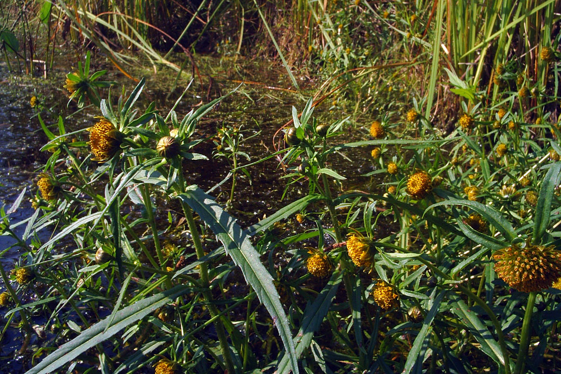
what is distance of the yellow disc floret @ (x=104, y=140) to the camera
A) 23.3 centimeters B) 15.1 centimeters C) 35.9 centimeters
C
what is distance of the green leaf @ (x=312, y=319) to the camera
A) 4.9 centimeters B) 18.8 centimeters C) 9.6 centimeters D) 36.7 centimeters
D
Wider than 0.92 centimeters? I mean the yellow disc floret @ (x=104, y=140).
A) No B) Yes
B
